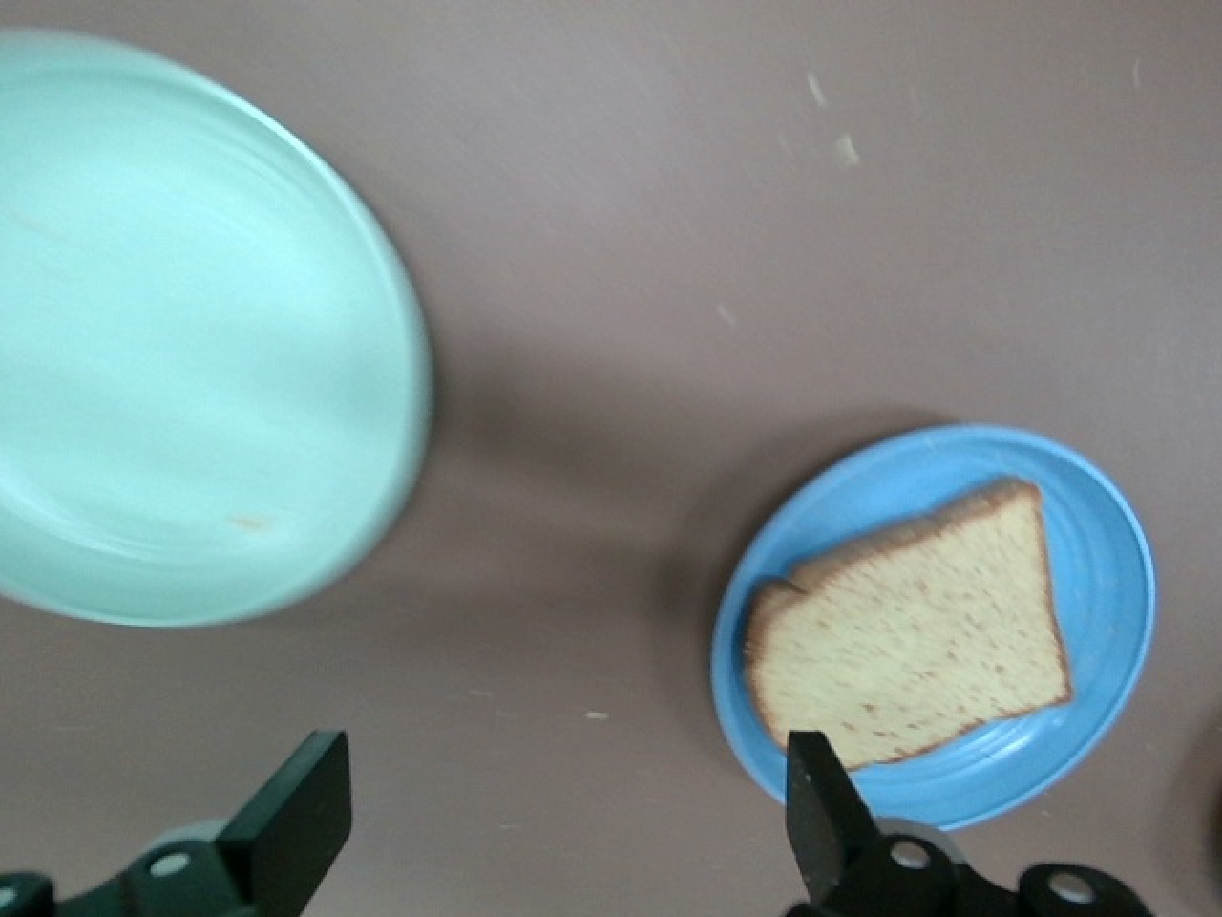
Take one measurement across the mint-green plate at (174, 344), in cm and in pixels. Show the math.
Actual span: about 19.5 cm
Edge pixels: (215, 85), (215, 623)
Span in pixels = 623 - 85 = 538 px
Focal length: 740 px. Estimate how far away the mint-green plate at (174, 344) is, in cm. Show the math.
Depth = focal length * actual span / span in pixels = 740 * 19.5 / 538 = 26.8 cm
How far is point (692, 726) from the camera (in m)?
0.348
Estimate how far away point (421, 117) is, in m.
0.261
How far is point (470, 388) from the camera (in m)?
0.291
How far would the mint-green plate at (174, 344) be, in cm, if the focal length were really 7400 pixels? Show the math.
Depth = focal length * actual span / span in pixels = 7400 * 19.5 / 538 = 268.2 cm
